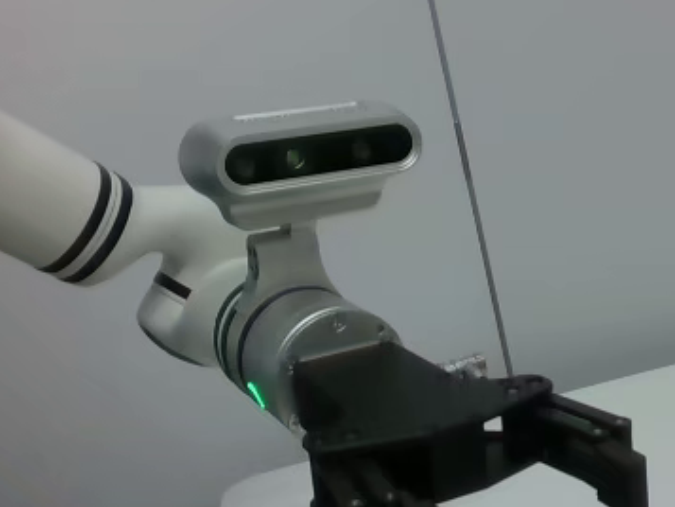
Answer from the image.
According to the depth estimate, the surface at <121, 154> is 84.0 cm from the camera.
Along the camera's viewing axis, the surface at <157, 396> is 86.7 cm out.
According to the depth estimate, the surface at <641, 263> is 86.1 cm from the camera.
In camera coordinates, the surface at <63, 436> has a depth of 87.3 cm.
